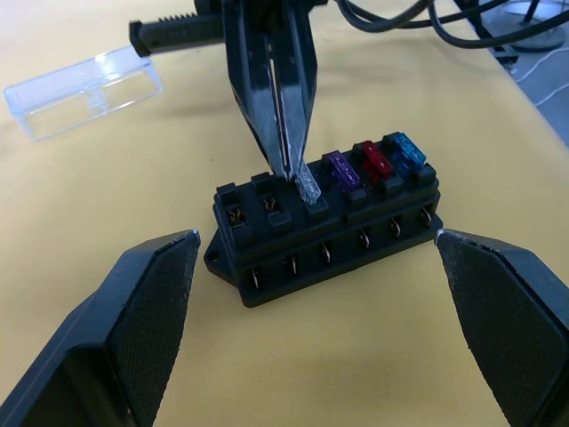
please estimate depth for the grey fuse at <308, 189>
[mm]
142mm.
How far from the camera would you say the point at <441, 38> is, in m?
0.276m.
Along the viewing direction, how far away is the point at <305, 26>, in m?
0.133m.
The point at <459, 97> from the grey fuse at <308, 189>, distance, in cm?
15.3cm.
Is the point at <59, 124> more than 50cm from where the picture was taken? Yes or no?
No.
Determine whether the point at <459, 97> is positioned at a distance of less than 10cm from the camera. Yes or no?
No.
